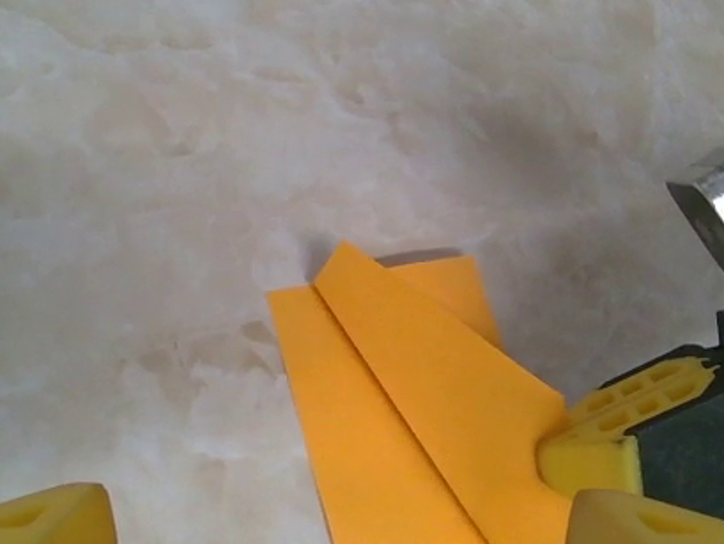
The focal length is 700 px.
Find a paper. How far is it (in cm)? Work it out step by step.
Pixel: (408, 541)
Opposite edges: (324, 502), (536, 445)
Span in the image = sqrt((536 - 324)^2 + (502 - 445)^2) = 220 px
Physical span ≈ 7.7 cm
Distance = focal length * physical span / span in the image = 700 * 7.7 / 220 = 24.5 cm
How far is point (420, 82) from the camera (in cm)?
32.1
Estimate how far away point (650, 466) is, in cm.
20.9
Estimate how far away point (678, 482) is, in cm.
20.8
